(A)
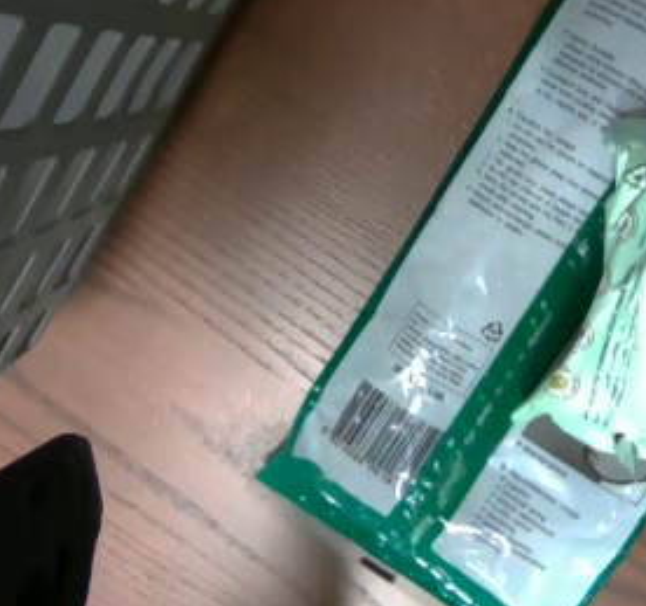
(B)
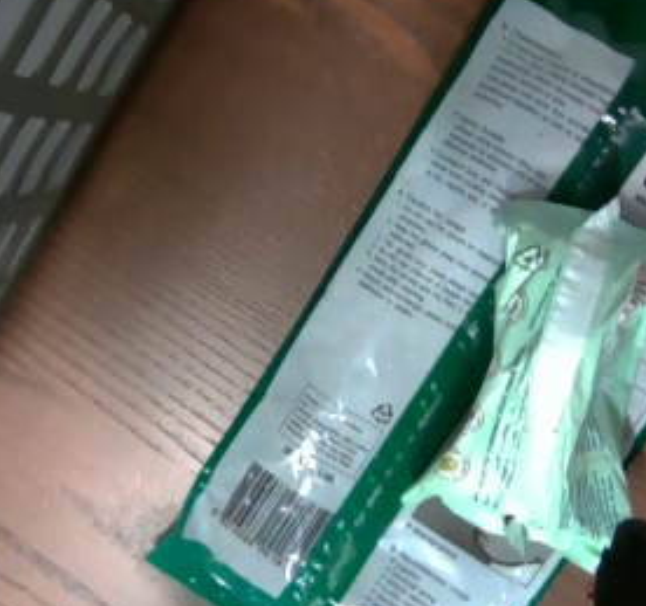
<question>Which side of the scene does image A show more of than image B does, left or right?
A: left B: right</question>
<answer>A</answer>
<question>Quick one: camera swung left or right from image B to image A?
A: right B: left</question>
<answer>B</answer>
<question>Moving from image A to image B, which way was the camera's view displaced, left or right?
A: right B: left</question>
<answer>A</answer>
